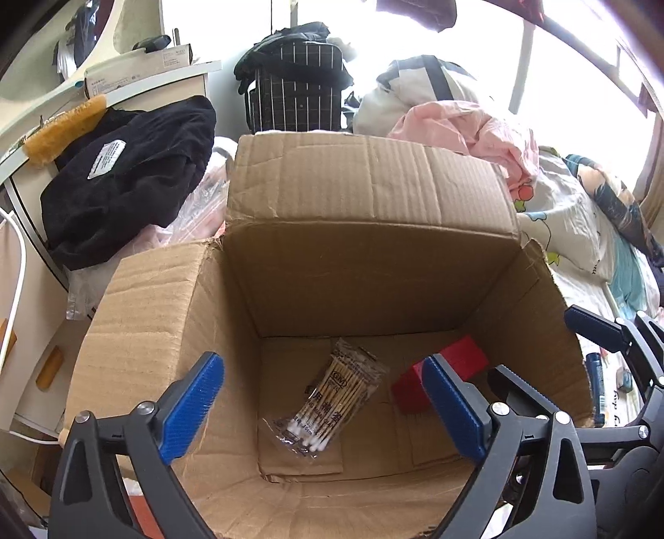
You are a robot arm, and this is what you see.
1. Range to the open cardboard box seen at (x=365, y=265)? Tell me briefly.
About 7.3 inches from the camera.
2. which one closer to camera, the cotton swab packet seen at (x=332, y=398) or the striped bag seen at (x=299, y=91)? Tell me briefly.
That's the cotton swab packet.
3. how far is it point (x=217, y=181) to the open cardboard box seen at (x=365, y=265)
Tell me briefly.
approx 10.6 inches
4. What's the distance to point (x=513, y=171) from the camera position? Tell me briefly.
15.0 inches.
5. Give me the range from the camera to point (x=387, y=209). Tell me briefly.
Its depth is about 6.3 inches.
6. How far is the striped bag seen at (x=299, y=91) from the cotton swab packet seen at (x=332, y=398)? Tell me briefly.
My estimate is 31.1 inches.
